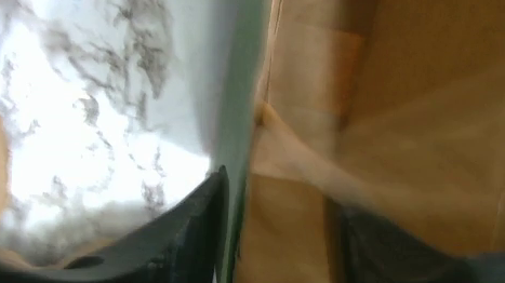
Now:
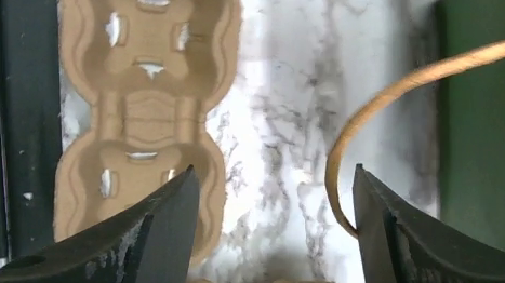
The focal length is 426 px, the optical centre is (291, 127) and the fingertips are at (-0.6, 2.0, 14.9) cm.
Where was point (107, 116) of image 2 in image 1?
out of view
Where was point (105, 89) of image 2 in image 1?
out of view
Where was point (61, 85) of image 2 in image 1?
out of view
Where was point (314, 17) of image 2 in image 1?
out of view
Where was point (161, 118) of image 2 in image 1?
out of view
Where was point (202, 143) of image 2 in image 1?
out of view
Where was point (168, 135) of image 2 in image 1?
out of view
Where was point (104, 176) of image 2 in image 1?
out of view
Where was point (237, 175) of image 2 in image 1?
[39, 126]
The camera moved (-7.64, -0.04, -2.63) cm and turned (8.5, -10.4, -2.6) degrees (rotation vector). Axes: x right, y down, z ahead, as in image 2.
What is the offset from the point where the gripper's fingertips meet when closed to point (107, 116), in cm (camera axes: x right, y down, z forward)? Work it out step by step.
In image 1: out of view, so can't triangulate
Depth by eye ≈ 26.0 cm
Right of the camera = (x − centre x) × depth ÷ focal length = (107 − 291) × 26.0 ÷ 426 = -11.2 cm
Down from the camera = (y − centre y) × depth ÷ focal length = (116 − 127) × 26.0 ÷ 426 = -0.7 cm
Offset = (right, down, depth) − fingertips = (-11.2, -0.7, 26.0) − (-0.6, 2.0, 14.9) = (-10.6, -2.7, 11.1) cm
If I closed now, would that point be between the fingertips? no
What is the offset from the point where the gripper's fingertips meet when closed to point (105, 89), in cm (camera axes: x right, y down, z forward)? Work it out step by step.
In image 1: out of view, so can't triangulate
Depth by eye ≈ 26.1 cm
Right of the camera = (x − centre x) × depth ÷ focal length = (105 − 291) × 26.1 ÷ 426 = -11.4 cm
Down from the camera = (y − centre y) × depth ÷ focal length = (89 − 127) × 26.1 ÷ 426 = -2.3 cm
Offset = (right, down, depth) − fingertips = (-11.4, -2.3, 26.1) − (-0.6, 2.0, 14.9) = (-10.8, -4.3, 11.2) cm
If I closed now, would that point be between the fingertips? no
